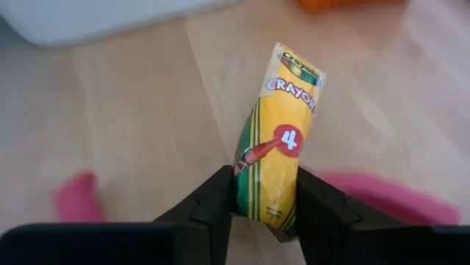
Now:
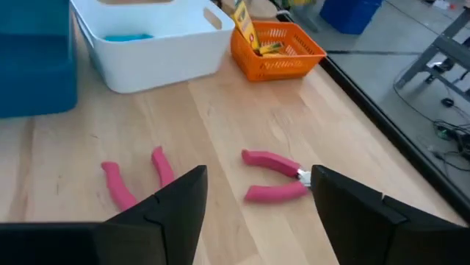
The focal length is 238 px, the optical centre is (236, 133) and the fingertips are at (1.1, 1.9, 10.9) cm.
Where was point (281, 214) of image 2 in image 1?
out of view
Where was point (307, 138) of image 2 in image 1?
[438, 123]
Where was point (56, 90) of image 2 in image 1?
out of view
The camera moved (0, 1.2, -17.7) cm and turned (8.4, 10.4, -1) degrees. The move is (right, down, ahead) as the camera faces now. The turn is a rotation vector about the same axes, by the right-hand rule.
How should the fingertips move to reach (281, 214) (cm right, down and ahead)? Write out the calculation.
Match in image 1: out of view, so can't triangulate
Estimated depth ≈ 26.6 cm
Right of the camera = (x - centre x) · depth / focal length = (281 - 236) · 26.6 / 238 = 5.0 cm
Down from the camera = (y - centre y) · depth / focal length = (214 - 133) · 26.6 / 238 = 9.1 cm
From the fingertips = (right, down, depth) - fingertips = (5.0, 9.1, 26.6) - (1.1, 1.9, 10.9) = (3.9, 7.2, 15.7) cm
Would closing now pinch that exact spot? no
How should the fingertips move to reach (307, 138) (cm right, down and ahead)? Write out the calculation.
Match in image 1: (438, 123)
Lens distortion: small
Corrected for the turn = (438, 123) rotated by (-8.4, -10.4, 1) degrees = (374, 160)
Disparity in x = 374 - 307 = 67 px
Pixels from centre = 374 - 236 = 138 px
Depth = (focal length · move right - pixels from centre · move ahead) / disparity = (238 · 0 - 138 · (-17.7)) / 67 = (0 - (-2442.6)) / 67 = 2442.6 / 67 = 36.5 cm
Right of the camera = (x - centre x) · depth / focal length = (307 - 236) · 36.5 / 238 = 10.9 cm
Down from the camera = (y - centre y) · depth / focal length = (138 - 133) · 36.5 / 238 = 0.8 cm
From the fingertips = (right, down, depth) - fingertips = (10.9, 0.8, 36.5) - (1.1, 1.9, 10.9) = (9.8, -1.1, 25.6) cm
Would closing now pinch that exact spot? no
